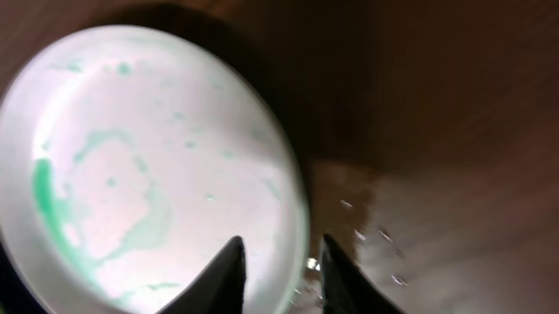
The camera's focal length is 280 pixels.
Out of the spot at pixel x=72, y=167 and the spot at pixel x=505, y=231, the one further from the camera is the spot at pixel x=72, y=167.
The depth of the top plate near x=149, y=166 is 16.0 cm.
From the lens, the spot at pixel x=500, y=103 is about 11.9 cm away.
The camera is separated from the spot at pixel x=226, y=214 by 15.3 cm.
